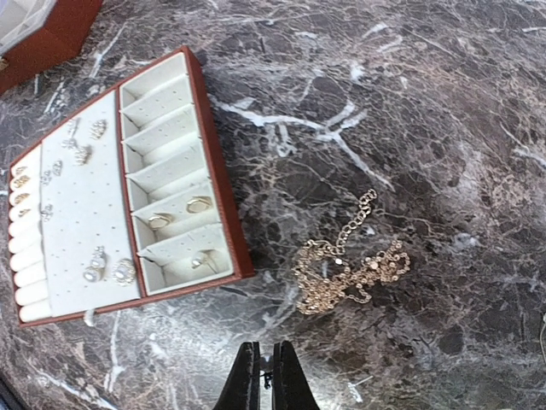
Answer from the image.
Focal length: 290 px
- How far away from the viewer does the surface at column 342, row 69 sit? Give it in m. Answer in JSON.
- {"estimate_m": 0.168}
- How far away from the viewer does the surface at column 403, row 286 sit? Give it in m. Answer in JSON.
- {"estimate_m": 0.138}
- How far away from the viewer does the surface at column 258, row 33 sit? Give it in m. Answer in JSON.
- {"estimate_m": 0.189}
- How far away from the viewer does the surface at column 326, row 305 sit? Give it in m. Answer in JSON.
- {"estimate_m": 0.144}
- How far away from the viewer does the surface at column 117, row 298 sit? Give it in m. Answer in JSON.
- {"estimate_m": 0.149}
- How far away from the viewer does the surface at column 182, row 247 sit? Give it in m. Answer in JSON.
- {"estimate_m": 0.155}
